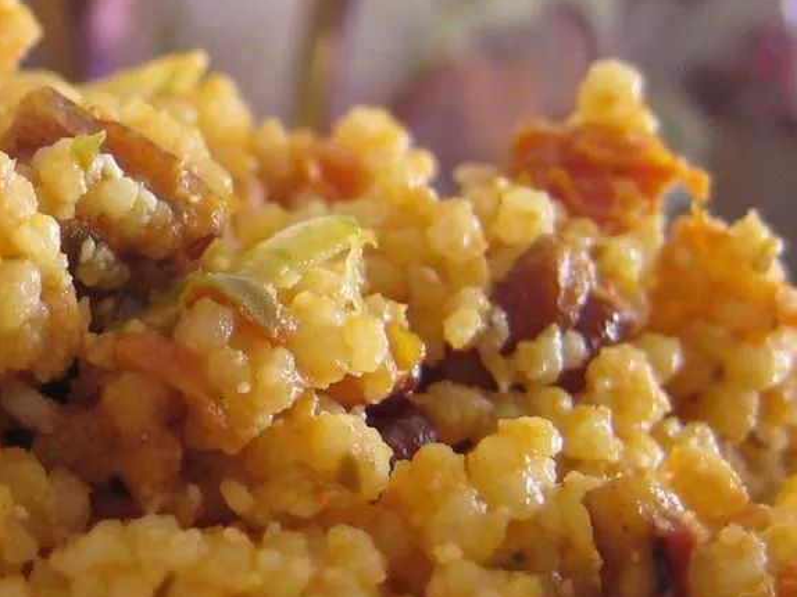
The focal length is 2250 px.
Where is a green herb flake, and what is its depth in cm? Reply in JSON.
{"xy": [303, 247], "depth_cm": 11.3}
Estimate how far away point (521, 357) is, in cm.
11.7
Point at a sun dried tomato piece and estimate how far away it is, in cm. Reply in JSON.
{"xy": [601, 170], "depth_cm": 13.0}
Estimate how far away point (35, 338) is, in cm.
10.6
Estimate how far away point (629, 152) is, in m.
0.130
